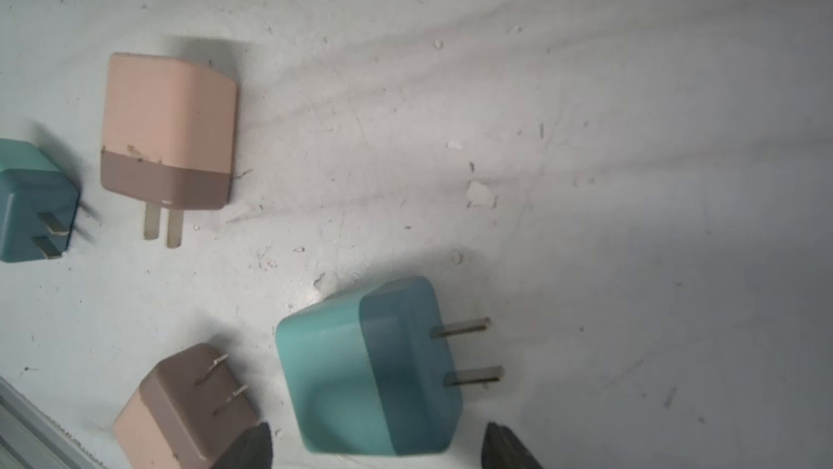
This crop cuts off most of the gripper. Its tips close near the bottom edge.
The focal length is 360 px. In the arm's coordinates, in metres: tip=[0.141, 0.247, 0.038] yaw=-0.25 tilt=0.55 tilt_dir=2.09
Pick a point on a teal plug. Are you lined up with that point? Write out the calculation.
Teal plug: at (20, 198)
Where the gripper would land: (380, 447)
Offset right in the image ≈ -0.175 m
Offset up in the image ≈ 0.063 m
Image right, in the arm's axes = (cos(yaw), sin(yaw)) = (cos(-0.25), sin(-0.25)) = (0.969, -0.247)
Image up, in the arm's axes = (-sin(yaw), cos(yaw)) = (0.247, 0.969)
Move = offset right * image right + offset up * image up = -0.175 * (0.969, -0.247) + 0.063 * (0.247, 0.969) = (-0.154, 0.104) m
Target = tip + move = (0.141, 0.247) + (-0.154, 0.104) = (-0.013, 0.351) m
Length of the move = sqrt((-0.154)^2 + 0.104^2) = 0.186 m
Lined up (within 0.02 m)? 0.186 >= 0.02, so no
